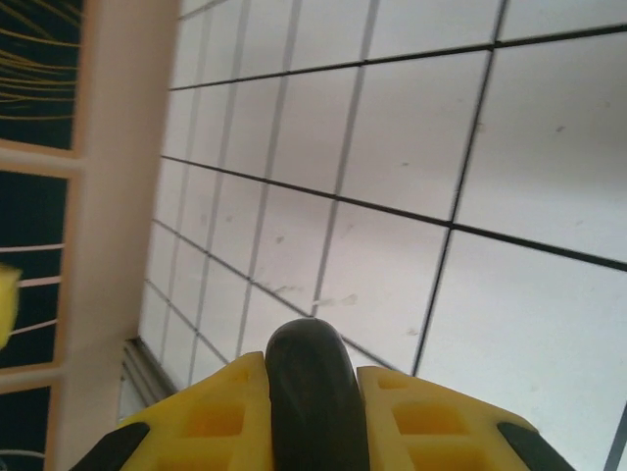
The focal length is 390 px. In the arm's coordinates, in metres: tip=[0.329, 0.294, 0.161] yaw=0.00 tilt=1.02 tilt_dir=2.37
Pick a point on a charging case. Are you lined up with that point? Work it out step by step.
Charging case: at (312, 402)
Going straight down, the gripper lands at: (547, 340)
Error right in the picture ~ 0.014 m (as if seen from straight overhead; perspective puts the point's pixel left of the landing spot)
Error up in the picture ~ 0.000 m
Picture right, in the arm's axes = (cos(yaw), sin(yaw)) = (cos(0.00), sin(0.00)) = (1.000, 0.000)
Picture up, in the arm's axes = (-sin(yaw), cos(yaw)) = (0.000, 1.000)
Move = error right * picture right + error up * picture up = 0.014 * (1.000, 0.000) + 0.000 * (0.000, 1.000) = (0.014, 0.000) m
New position = tip + move = (0.329, 0.294) + (0.014, 0.000) = (0.343, 0.294) m
Distance to move = sqrt(0.014**2 + 0.000**2) = 0.014 m
Lined up (within 0.02 m)? 0.014 < 0.02, so yes
